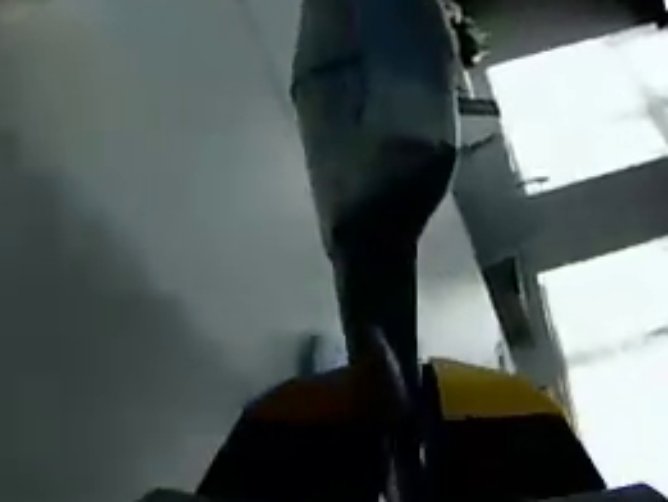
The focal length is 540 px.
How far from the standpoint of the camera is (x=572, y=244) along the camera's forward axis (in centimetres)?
285.4

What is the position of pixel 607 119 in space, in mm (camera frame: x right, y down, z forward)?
(1937, -874, 3395)

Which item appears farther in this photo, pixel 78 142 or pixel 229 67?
pixel 229 67

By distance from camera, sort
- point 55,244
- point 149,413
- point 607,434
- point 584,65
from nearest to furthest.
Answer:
point 55,244 < point 149,413 < point 607,434 < point 584,65

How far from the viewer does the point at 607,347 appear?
243.1cm

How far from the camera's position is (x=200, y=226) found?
0.902 ft

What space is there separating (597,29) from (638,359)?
3.211 metres

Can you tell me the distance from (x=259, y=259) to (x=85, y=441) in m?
0.175

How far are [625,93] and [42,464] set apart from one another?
4199mm

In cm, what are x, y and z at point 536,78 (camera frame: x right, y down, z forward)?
(163.9, -136.7, 399.9)

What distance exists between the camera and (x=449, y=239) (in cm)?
104.5

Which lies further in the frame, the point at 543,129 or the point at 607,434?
the point at 543,129

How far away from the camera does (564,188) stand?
10.309ft

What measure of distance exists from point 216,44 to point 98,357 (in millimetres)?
216

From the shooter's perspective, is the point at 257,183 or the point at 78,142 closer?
the point at 78,142

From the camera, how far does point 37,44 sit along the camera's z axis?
0.179 m

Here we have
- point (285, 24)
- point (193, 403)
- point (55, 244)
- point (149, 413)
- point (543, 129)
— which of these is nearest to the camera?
point (55, 244)

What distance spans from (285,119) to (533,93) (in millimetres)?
4004

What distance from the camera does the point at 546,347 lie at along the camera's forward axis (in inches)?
98.37

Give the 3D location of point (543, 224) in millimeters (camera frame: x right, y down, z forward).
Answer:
(1230, -128, 3027)

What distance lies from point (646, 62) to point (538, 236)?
2008 millimetres

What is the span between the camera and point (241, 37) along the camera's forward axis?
356 millimetres

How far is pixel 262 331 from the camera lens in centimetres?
31.3
